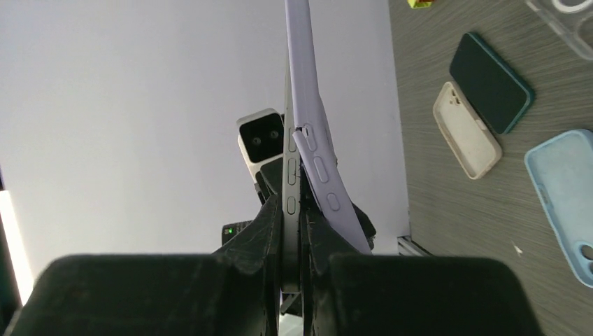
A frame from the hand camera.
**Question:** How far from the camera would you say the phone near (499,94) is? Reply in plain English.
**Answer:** In camera coordinates, the phone near (499,94) has a depth of 38.2 cm.

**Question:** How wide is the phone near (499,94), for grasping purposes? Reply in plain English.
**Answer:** The phone near (499,94) is approximately 7.1 cm in width.

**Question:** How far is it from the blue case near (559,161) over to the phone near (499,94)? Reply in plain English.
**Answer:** A string stretched from the blue case near (559,161) to the phone near (499,94) would measure 10.9 cm.

